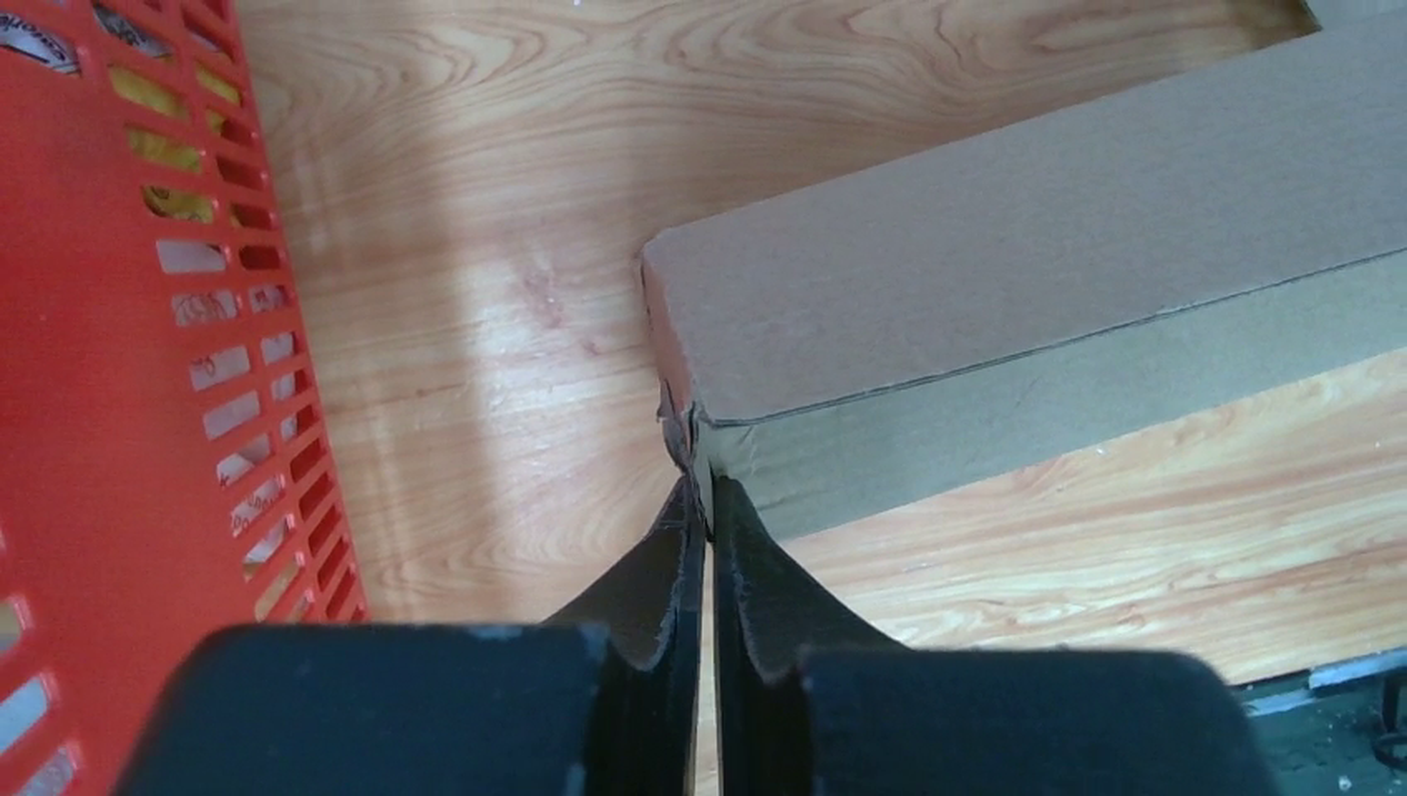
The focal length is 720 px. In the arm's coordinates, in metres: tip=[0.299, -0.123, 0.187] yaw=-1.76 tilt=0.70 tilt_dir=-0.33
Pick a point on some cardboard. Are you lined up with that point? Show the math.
Cardboard: pixel (1082, 274)
Spot straight below the gripper: (665, 363)
Gap right in the picture ≈ 0.078 m
Gap up in the picture ≈ 0.044 m
Picture right, in the arm's axes = (cos(yaw), sin(yaw)) = (cos(-1.76), sin(-1.76)) = (-0.188, -0.982)
Picture up, in the arm's axes = (-sin(yaw), cos(yaw)) = (0.982, -0.188)
Move = gap right · picture right + gap up · picture up = 0.078 · (-0.188, -0.982) + 0.044 · (0.982, -0.188) = (0.029, -0.085) m
Target = tip + move = (0.299, -0.123) + (0.029, -0.085) = (0.328, -0.208) m
Length of the move = √(0.029² + (-0.085)²) = 0.090 m
Lined up (within 0.02 m)? 0.090 ≥ 0.02, so no
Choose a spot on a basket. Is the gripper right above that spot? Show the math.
Basket: pixel (173, 518)
Spot straight below the gripper: (665, 363)
Gap right in the picture ≈ -0.131 m
Gap up in the picture ≈ -0.019 m
Picture right, in the arm's axes = (cos(yaw), sin(yaw)) = (cos(-1.76), sin(-1.76)) = (-0.188, -0.982)
Picture up, in the arm's axes = (-sin(yaw), cos(yaw)) = (0.982, -0.188)
Move = gap right · picture right + gap up · picture up = -0.131 · (-0.188, -0.982) + (-0.019) · (0.982, -0.188) = (0.006, 0.132) m
Target = tip + move = (0.299, -0.123) + (0.006, 0.132) = (0.305, 0.009) m
Length of the move = √(0.006² + 0.132²) = 0.132 m
Lined up (within 0.02 m)? 0.132 ≥ 0.02, so no
